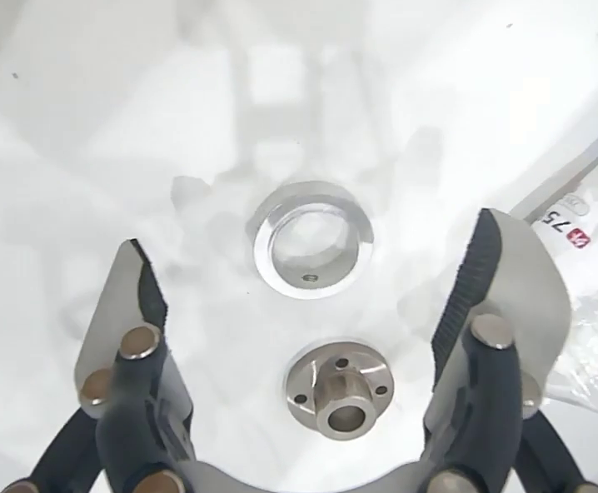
Q1. Does point (566, 124) appear deeper in the image than point (30, 459)? Answer in JSON.
A1. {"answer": false}

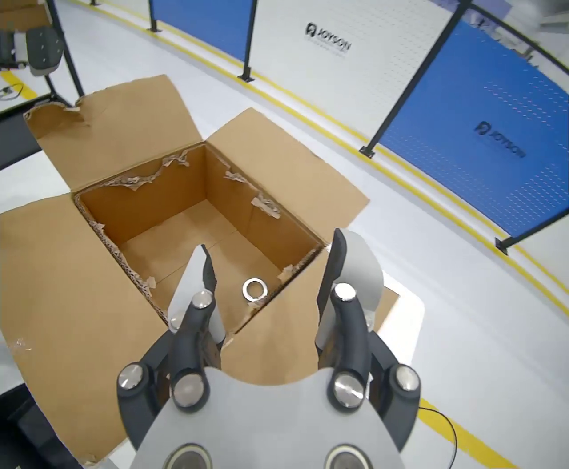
Q2. Does point (478, 119) appear deeper in the image than point (252, 377)? Answer in JSON.
A2. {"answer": true}

